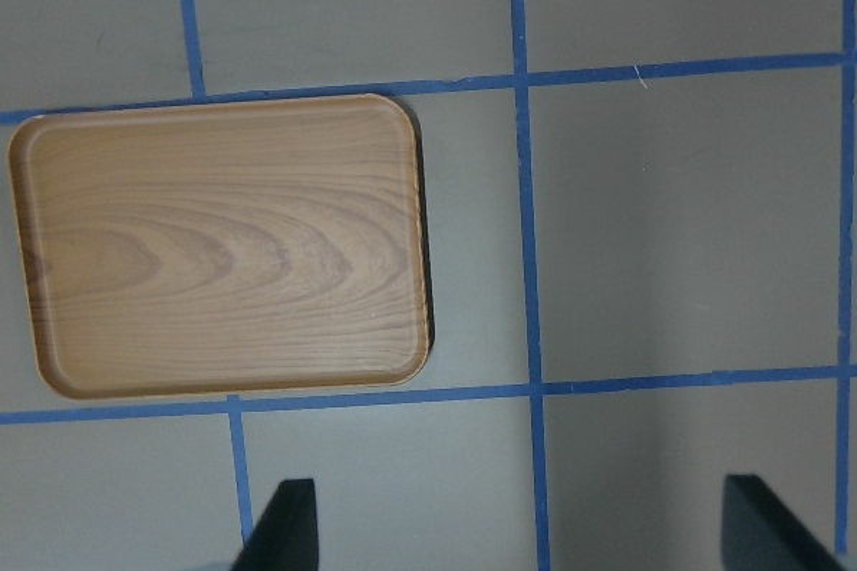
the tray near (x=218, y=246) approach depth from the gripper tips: 0.356 metres
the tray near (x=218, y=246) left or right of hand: left
